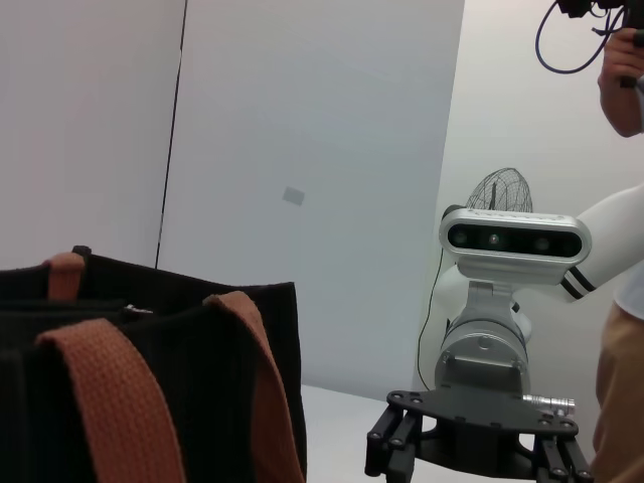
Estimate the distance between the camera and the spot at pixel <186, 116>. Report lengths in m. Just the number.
0.872
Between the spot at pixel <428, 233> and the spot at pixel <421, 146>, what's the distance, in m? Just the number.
0.117
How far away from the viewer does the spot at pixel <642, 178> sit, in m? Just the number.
1.999
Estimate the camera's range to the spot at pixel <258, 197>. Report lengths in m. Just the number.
0.863
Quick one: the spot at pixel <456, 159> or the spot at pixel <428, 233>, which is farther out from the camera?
spot at pixel <456, 159>
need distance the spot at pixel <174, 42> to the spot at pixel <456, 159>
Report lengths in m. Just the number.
1.454
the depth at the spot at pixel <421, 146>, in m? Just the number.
0.813
